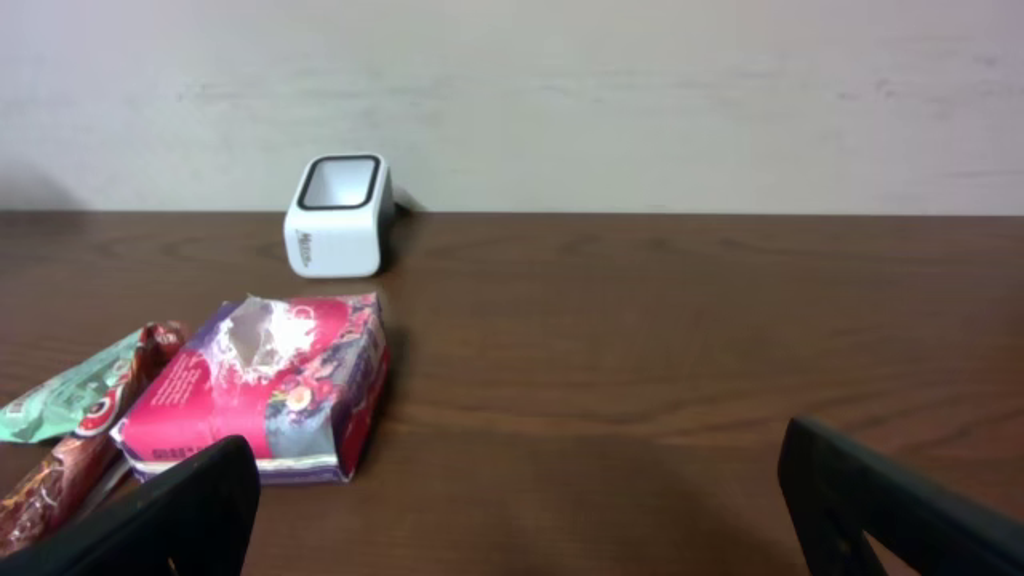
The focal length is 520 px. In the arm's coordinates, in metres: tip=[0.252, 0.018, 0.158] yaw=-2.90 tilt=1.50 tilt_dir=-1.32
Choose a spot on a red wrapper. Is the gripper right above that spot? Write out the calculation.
Red wrapper: pixel (40, 504)
Spot straight below the gripper: below the image
Error right in the image ~ -0.245 m
Error up in the image ~ 0.107 m
Image right, in the arm's axes = (cos(yaw), sin(yaw)) = (cos(-2.90), sin(-2.90)) = (-0.971, -0.239)
Image up, in the arm's axes = (-sin(yaw), cos(yaw)) = (0.239, -0.971)
Move = error right * image right + error up * image up = -0.245 * (-0.971, -0.239) + 0.107 * (0.239, -0.971) = (0.263, -0.045) m
Goal = tip + move = (0.252, 0.018) + (0.263, -0.045) = (0.515, -0.027) m
Distance to move = sqrt(0.263**2 + (-0.045)**2) = 0.267 m
Lined up (within 0.02 m)? 0.267 >= 0.02, so no
